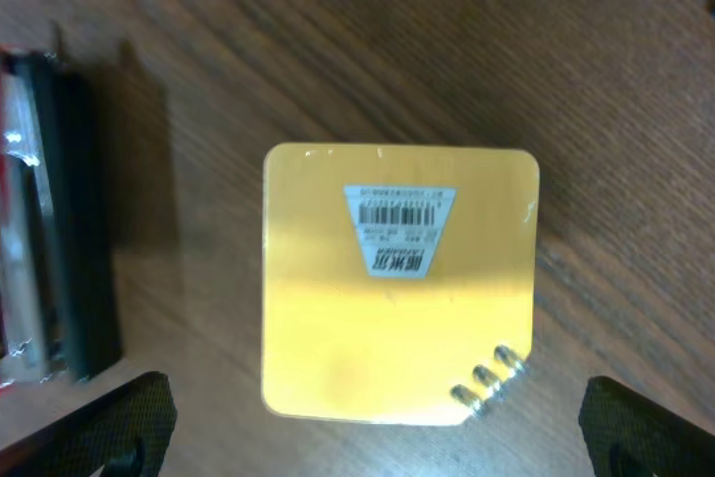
Q: How far must the end effector move forward until its tips are level with the white barcode label at [399, 213]? Report lengths in inches.
A: That'd be 1.6 inches.
Q: Gripper needs to face the white barcode label at [399, 213]. What's the shift across and up/down? Report lengths in inches.
A: 0.2 inches right and 1.0 inches up.
